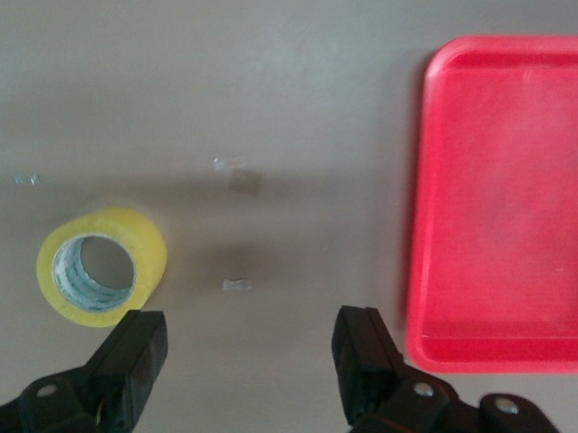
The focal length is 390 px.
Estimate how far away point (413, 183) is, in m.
0.387
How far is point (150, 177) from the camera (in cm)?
38.9
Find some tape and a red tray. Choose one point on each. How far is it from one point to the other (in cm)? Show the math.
Tape: pixel (101, 265), depth ≈ 40.7 cm
Red tray: pixel (435, 205), depth ≈ 39.1 cm
Gap in the image plane ≈ 35.3 cm
Depth gap = 40.7 - 39.1 = 1.6 cm
Distance = √(gap in the image plane² + depth gap²) = √(35.3² + 1.6²) = 35.3 cm
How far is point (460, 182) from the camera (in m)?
0.386
